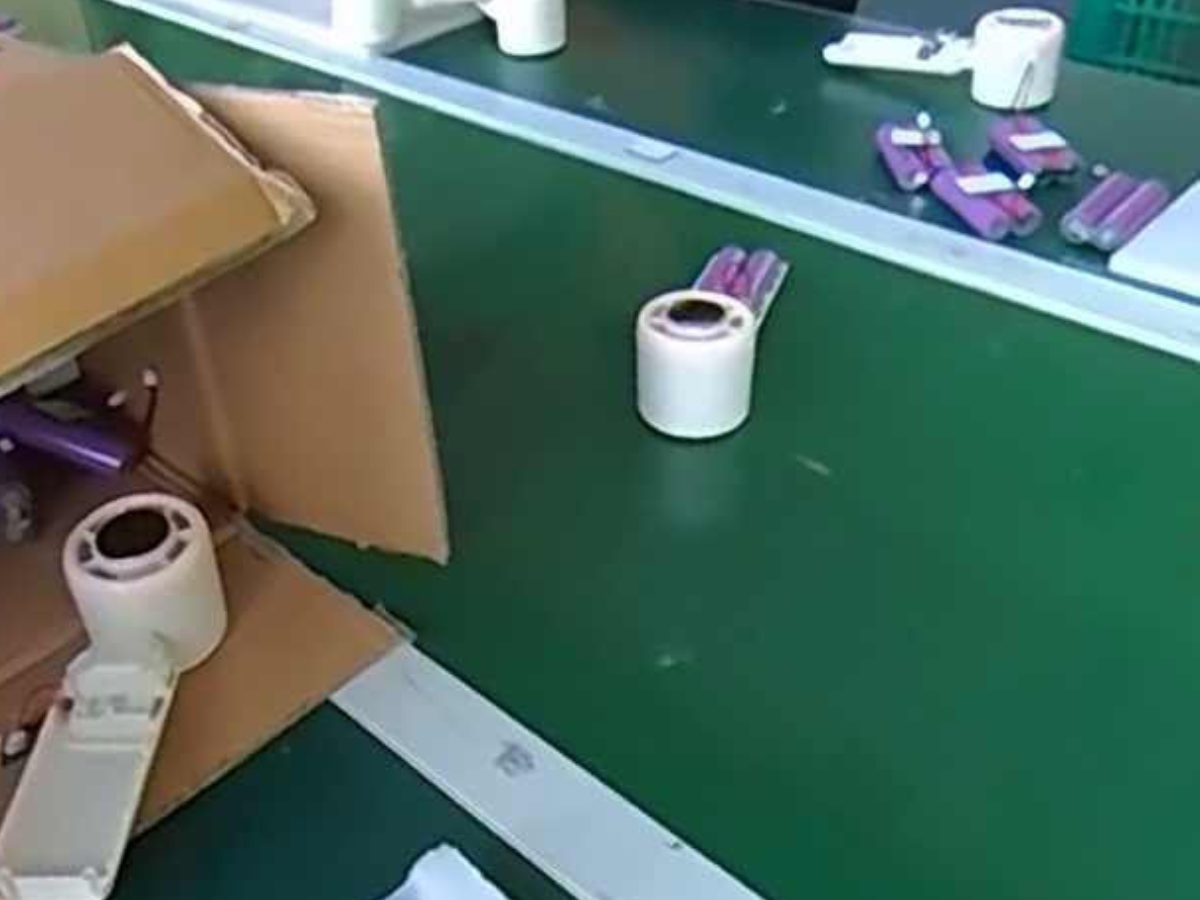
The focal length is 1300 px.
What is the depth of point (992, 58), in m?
0.930
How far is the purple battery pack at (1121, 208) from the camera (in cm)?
76.9
